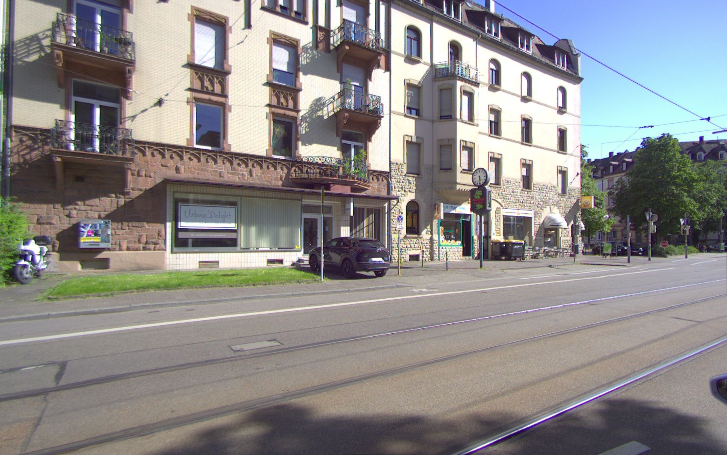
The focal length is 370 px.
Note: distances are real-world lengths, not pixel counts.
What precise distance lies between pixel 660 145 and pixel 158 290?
5245 cm

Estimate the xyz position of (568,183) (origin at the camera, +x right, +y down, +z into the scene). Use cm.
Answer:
(1765, -392, 3252)

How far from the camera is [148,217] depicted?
15155mm

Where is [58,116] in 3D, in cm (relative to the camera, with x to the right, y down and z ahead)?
(-1126, -400, 1362)

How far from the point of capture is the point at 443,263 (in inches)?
764

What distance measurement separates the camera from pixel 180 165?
15.8 m

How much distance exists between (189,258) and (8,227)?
579cm

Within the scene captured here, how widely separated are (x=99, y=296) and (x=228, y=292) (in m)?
2.90

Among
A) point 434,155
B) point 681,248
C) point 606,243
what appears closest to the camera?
point 434,155

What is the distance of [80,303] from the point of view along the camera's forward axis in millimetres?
8062

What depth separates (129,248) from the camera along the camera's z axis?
14707mm

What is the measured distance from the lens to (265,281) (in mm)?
11852

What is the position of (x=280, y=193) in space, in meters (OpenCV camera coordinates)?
(-4.19, -1.74, 18.17)

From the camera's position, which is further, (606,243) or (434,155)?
(606,243)

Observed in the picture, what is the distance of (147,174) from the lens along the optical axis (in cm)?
1513

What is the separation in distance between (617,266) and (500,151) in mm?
10857

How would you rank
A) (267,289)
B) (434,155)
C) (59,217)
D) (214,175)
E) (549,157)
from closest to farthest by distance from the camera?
(267,289) < (59,217) < (214,175) < (434,155) < (549,157)

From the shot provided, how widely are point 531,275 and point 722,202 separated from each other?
48467 millimetres

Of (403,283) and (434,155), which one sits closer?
(403,283)

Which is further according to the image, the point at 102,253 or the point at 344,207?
the point at 344,207

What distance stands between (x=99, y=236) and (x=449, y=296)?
42.5 feet

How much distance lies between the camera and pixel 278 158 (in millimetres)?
18157

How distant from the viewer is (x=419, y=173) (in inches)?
908
